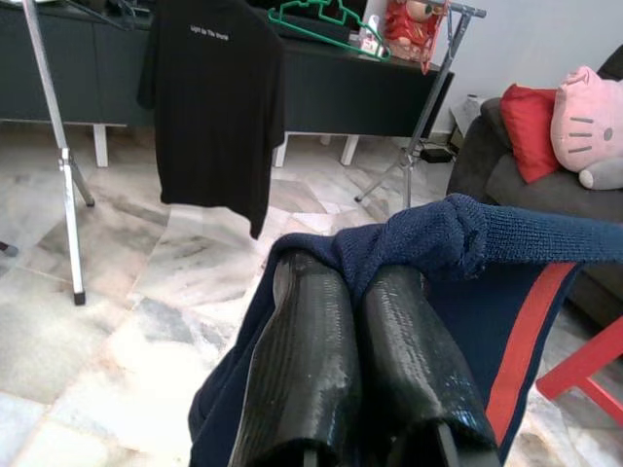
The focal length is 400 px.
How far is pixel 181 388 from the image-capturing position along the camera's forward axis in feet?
2.82

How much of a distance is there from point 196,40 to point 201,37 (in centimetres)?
1.7

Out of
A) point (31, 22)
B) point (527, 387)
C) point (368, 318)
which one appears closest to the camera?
point (368, 318)

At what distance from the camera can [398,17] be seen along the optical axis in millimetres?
1740

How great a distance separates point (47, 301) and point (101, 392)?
0.995ft

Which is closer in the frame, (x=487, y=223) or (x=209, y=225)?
(x=487, y=223)

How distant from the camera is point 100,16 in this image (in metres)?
1.10

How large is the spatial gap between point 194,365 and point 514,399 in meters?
0.87

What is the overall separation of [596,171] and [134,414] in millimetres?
1490

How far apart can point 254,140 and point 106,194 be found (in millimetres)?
663

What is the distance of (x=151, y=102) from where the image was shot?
1085 mm

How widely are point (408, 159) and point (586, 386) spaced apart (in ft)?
2.82

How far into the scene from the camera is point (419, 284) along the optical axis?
3.09 inches

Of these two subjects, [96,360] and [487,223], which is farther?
[96,360]

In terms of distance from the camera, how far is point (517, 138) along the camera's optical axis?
4.610 feet

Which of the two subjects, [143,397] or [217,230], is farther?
[217,230]

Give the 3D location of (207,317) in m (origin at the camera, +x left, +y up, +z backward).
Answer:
(0.278, -0.223, -1.024)

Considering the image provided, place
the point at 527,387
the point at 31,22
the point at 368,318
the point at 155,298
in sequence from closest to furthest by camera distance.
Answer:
the point at 368,318 → the point at 527,387 → the point at 31,22 → the point at 155,298

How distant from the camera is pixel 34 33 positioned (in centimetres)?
76.2

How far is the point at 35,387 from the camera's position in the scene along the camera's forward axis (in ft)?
2.62

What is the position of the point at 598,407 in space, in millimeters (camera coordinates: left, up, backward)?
(-796, -492, -1099)

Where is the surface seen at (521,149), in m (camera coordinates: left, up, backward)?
(-0.738, 0.296, -1.398)

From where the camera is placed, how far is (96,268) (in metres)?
1.08
